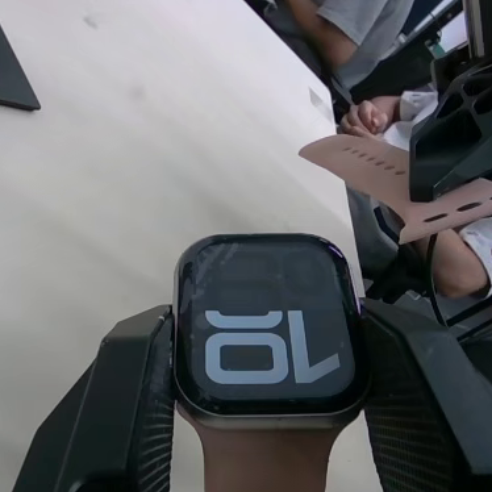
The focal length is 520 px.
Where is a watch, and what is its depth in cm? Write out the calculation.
Location: (271, 379)
Endpoints: (183, 411), (359, 411)
Size in pixels = 359 − 183 = 176 px
Actual size ≈ 2.9 cm
Distance = focal length × actual size / size in pixels = 520 × 2.9 / 176 = 8.6 cm
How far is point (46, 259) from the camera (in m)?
0.19
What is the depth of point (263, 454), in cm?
8.9
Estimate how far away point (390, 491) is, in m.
0.08
